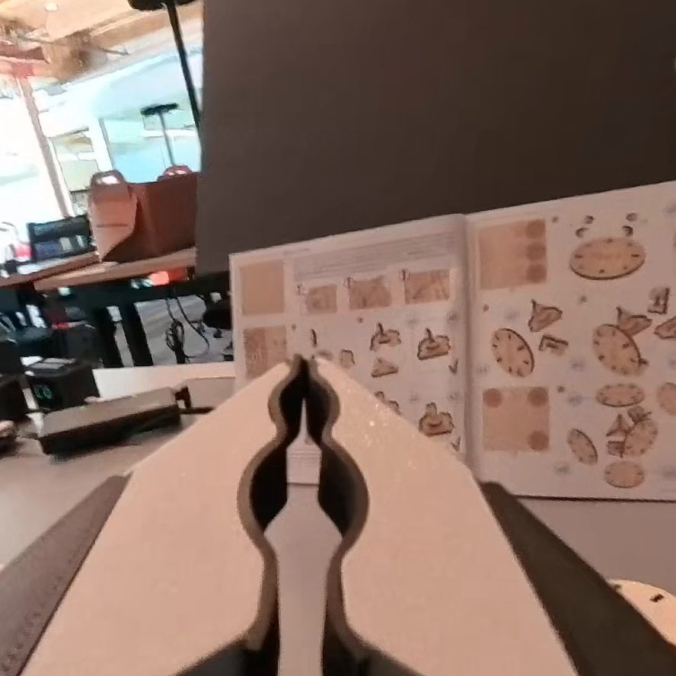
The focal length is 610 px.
For the surface at (267,215) versus the surface at (96,563), closer to the camera is the surface at (96,563).
Taking depth into account, the surface at (96,563) and the surface at (267,215) are 41.2 centimetres apart.
Comparing the surface at (294,408) with the surface at (453,438), the nearer to the camera is the surface at (294,408).
The photo places the surface at (186,555) at a depth of 7.7 centimetres.
A straight line from the surface at (294,408) to the surface at (668,45) would be 35.7 centimetres long.
